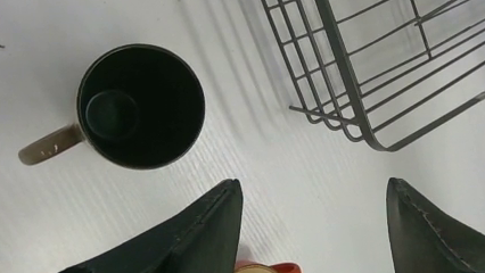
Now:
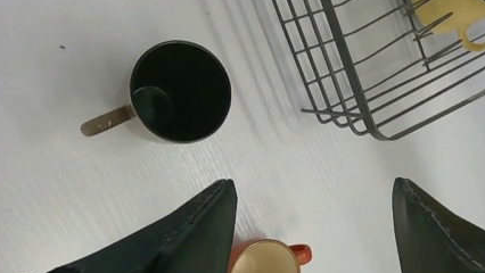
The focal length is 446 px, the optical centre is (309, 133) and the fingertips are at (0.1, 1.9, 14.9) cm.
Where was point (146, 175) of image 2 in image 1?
[108, 197]
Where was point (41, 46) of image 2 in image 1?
out of view
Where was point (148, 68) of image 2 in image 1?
[100, 80]
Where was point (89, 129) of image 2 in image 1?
[29, 157]
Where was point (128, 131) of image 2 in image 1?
[78, 156]
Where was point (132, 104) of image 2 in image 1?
[81, 123]
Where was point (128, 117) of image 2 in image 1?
[77, 140]
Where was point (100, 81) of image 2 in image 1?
[51, 86]
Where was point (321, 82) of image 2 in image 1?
[311, 77]
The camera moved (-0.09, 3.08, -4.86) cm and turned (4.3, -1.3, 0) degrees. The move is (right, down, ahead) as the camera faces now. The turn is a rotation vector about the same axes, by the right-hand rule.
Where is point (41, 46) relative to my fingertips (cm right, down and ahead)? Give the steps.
Match in image 1: out of view, so can't triangulate
Estimated depth ~ 31.7 cm
Right of the camera ~ -19.3 cm
Down from the camera ~ -6.3 cm
From the fingertips = (right, down, depth) - fingertips = (-19.3, -6.3, 31.7) - (0.1, 1.9, 14.9) = (-19.4, -8.2, 16.8) cm
Would the fingertips close on that exact spot? no
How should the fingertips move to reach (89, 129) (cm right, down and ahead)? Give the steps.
Match in image 1: (29, 157)
Lens distortion: small
Corrected for the turn = (29, 157) rotated by (-4.3, 1.3, 0) degrees = (41, 190)
Shift in y = 190 - 129 = 61 px
Pixels from centre = 190 - 133 = 57 px
Depth = (focal length * move down - pixels from centre * move ahead) / shift = (446 * 3.08 - 57 * (-4.86)) / 61 = (1373.68 - (-277.02)) / 61 = 1650.7 / 61 = 27.1 cm
Right of the camera ~ -13.6 cm
Down from the camera ~ -0.3 cm
From the fingertips = (right, down, depth) - fingertips = (-13.6, -0.3, 27.1) - (0.1, 1.9, 14.9) = (-13.7, -2.2, 12.2) cm
Would the fingertips close on that exact spot? no
